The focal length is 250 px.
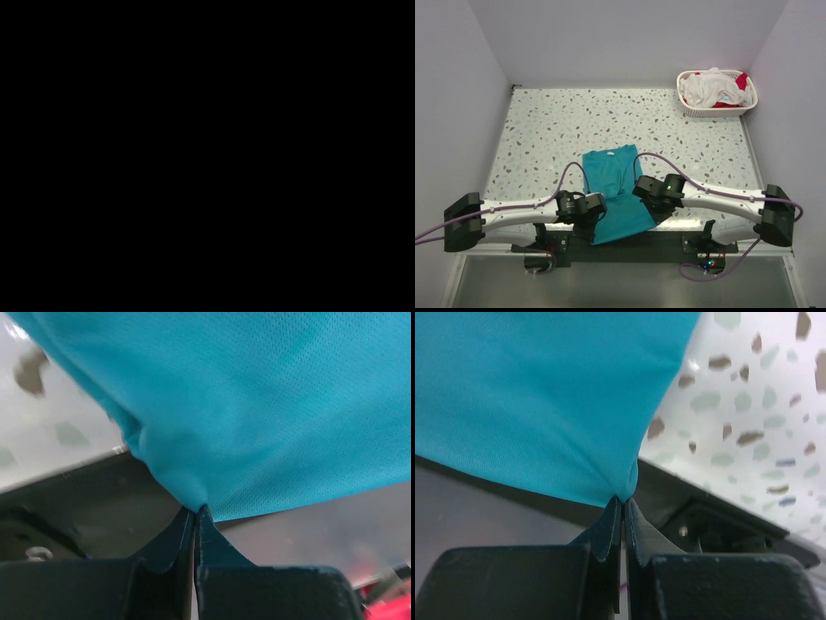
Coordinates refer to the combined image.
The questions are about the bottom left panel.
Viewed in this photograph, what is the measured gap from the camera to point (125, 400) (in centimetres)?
10.7

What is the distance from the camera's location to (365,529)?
29.9cm

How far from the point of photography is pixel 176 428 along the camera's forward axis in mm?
121

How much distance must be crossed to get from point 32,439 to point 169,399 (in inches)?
2.60

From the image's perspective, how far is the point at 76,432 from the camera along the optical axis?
117 millimetres

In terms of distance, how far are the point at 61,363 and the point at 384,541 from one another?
43.4cm

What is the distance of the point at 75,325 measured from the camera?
8.5 centimetres

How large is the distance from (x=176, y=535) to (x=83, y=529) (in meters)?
0.102

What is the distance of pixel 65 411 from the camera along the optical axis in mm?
108

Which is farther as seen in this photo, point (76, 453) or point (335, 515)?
point (335, 515)

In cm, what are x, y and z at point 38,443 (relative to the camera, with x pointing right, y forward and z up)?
(-8.0, 11.6, 1.2)

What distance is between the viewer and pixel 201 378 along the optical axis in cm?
10.9

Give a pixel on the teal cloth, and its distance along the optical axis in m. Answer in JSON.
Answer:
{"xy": [257, 408], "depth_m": 0.124}

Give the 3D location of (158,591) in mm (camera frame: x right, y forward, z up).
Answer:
(-10, 47, -23)

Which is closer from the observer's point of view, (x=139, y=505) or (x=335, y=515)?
(x=139, y=505)

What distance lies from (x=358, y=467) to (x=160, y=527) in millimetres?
141

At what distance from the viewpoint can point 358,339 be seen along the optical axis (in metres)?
0.111
